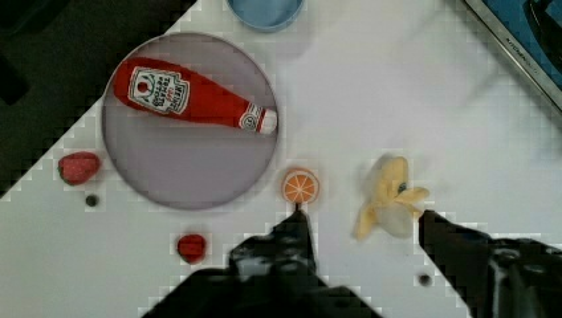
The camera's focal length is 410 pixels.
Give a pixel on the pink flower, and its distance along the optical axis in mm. I can't see the pink flower here.
How far does the camera sit from the banana in mm? No need to be exact. 610 millimetres
Guess how far point [452, 66] is from the lens. Report lengths in mm. No need to be exact. 618 millimetres
